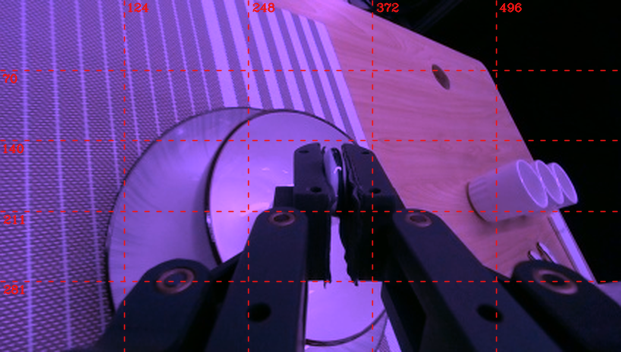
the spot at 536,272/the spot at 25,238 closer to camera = spot at 536,272
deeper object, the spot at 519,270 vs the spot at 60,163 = spot at 60,163
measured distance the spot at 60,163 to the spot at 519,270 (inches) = 7.9
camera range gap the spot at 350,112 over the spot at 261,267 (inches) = 10.7
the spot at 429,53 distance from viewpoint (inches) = 21.0
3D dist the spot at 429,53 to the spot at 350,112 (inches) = 11.5
